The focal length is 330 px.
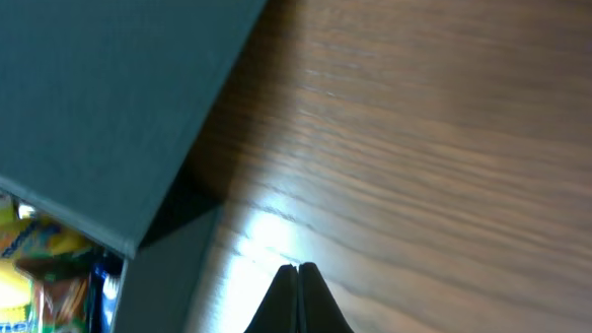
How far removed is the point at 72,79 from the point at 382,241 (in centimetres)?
17.9

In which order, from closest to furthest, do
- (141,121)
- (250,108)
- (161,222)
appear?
(141,121) → (161,222) → (250,108)

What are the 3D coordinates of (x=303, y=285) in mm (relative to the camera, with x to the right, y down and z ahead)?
(2, 28, 77)

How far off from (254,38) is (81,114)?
0.315ft

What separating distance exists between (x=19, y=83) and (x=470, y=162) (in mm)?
225

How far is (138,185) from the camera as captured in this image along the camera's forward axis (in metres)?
0.137

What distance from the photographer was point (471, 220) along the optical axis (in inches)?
6.85

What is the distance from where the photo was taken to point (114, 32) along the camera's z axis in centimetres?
15.7

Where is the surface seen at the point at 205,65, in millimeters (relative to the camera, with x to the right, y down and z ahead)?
(-41, -46, 149)

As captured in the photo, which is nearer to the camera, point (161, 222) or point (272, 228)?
point (161, 222)

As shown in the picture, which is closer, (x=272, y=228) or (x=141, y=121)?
(x=141, y=121)

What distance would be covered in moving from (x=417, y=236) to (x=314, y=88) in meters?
0.099

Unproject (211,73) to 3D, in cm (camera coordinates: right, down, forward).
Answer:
(-3.8, -4.2, 14.8)

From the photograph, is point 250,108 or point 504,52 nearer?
point 504,52

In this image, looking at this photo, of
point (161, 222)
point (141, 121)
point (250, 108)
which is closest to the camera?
point (141, 121)

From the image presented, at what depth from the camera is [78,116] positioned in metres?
0.148

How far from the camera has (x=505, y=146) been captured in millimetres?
163

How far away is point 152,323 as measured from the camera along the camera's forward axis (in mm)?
184

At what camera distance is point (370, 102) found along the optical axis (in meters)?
0.175

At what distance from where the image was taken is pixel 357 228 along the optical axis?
190mm

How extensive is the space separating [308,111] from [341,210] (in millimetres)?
60

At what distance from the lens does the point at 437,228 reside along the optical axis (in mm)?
179

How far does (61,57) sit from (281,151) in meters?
0.119
